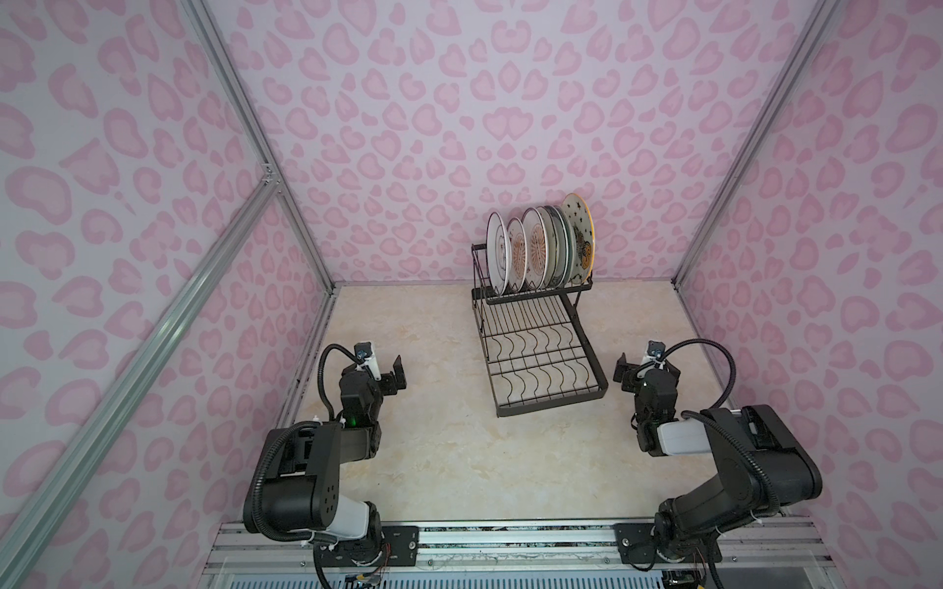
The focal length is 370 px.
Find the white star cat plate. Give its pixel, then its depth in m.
(585, 251), 0.868 m
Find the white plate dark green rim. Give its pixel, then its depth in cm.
(562, 272), 84.1 cm
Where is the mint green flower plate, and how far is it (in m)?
(563, 273), 0.841 m
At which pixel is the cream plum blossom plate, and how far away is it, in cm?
(550, 275), 83.7 cm
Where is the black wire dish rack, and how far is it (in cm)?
(540, 353), 102.7 cm
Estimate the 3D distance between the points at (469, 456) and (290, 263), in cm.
73.8
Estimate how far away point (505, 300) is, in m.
0.87
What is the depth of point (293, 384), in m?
1.05
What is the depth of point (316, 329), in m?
1.18
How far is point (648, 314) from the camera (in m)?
1.14
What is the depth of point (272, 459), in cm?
43.0
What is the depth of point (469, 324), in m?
1.11
